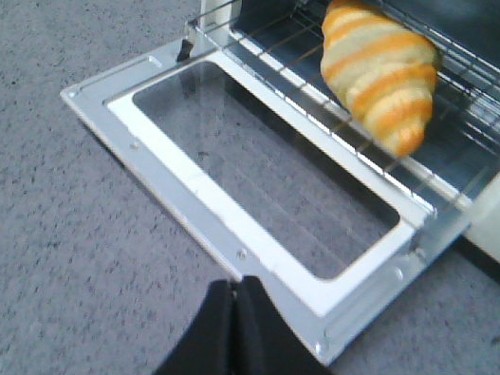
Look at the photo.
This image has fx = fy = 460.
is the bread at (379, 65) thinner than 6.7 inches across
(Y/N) Y
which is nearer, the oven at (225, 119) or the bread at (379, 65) It looks like the bread is nearer.
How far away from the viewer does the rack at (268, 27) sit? The camera is 18.0 inches from the rack at (268, 27).
